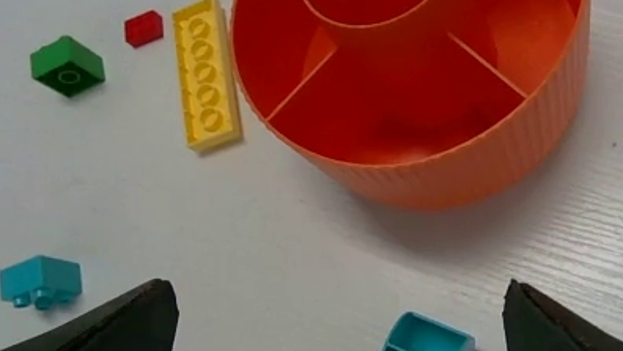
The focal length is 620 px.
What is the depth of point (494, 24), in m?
0.30
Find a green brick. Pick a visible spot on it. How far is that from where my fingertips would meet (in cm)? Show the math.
Where the fingertips would meet: at (339, 296), depth ≈ 14.9 cm
Green brick: at (66, 65), depth ≈ 38.8 cm
Forward = object depth - fingertip depth = 38.8 - 14.9 = 23.9 cm
Right of the fingertips ≈ -18.3 cm
Down from the fingertips ≈ -12.0 cm
Distance = sqrt(forward^2 + right^2 + down^2) = sqrt(23.9^2 + (-18.3)^2 + (-12.0)^2) = 32.4 cm
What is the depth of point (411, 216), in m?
0.32
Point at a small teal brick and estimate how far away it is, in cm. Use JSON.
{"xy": [44, 280], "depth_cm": 35.4}
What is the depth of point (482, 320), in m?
0.30
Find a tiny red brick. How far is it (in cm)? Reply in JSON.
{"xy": [142, 29], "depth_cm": 40.0}
